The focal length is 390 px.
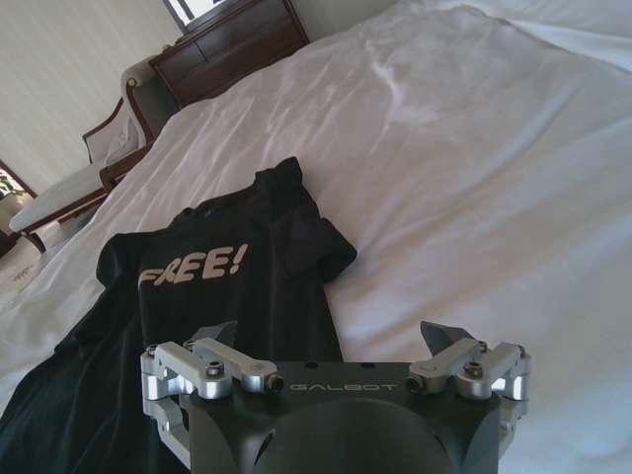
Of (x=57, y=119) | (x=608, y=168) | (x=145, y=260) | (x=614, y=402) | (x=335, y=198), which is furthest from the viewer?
(x=57, y=119)

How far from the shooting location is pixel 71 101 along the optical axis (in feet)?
10.935

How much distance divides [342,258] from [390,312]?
0.272ft

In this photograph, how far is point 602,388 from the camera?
21.8 cm

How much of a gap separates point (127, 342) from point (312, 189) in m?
0.314

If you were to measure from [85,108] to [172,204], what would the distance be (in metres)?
3.280

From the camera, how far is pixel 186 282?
1.605 ft

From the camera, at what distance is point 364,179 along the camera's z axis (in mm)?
524

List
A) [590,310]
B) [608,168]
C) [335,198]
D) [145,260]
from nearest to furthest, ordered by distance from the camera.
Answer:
[590,310]
[608,168]
[335,198]
[145,260]

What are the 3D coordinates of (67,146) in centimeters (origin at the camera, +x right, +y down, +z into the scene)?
(-226.5, -87.4, 355.5)

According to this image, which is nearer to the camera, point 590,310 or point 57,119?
point 590,310

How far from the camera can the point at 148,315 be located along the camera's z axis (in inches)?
18.22

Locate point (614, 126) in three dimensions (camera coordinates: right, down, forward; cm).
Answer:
(28.8, -10.8, 36.2)

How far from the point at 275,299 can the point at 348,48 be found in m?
1.033

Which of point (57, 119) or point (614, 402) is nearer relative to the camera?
point (614, 402)

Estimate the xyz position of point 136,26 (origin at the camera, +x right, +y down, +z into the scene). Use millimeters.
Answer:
(-1385, -1706, 3032)

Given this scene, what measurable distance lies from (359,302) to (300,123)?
1.695ft

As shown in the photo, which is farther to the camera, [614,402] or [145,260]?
[145,260]

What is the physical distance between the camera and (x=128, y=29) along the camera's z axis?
3.043 m

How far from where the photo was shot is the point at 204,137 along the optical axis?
1.081 meters

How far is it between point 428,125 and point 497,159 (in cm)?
15.7

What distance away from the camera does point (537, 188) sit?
0.355 metres

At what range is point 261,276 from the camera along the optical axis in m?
0.449
